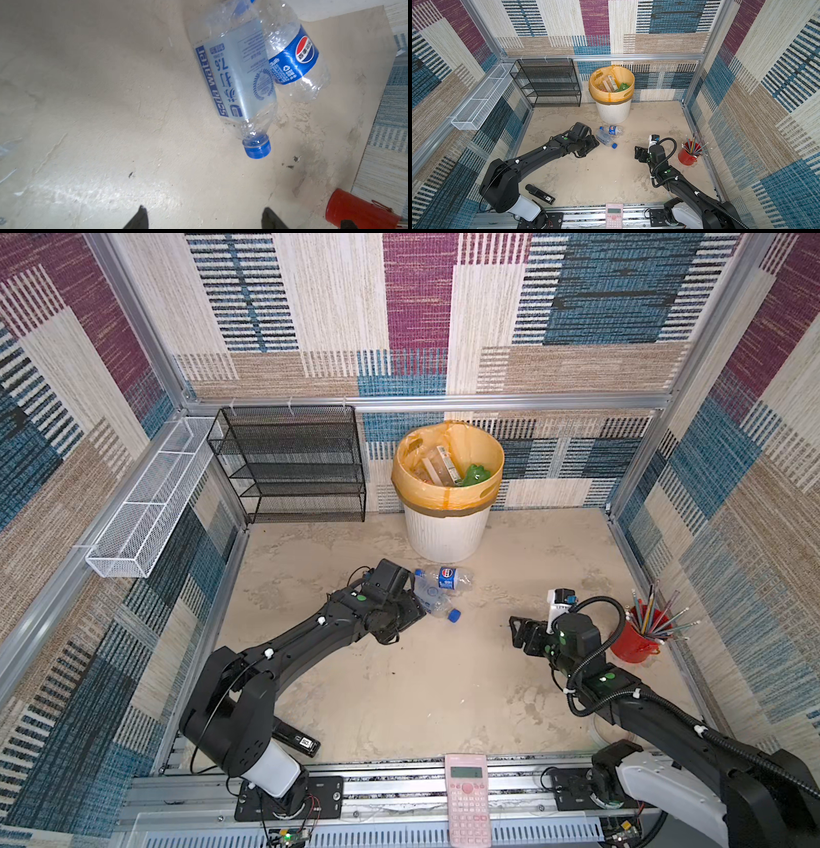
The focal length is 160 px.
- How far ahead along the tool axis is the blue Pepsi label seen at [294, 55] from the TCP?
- The blue Pepsi label seen at [294, 55]: 129mm.
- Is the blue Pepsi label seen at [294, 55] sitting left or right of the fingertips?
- Right!
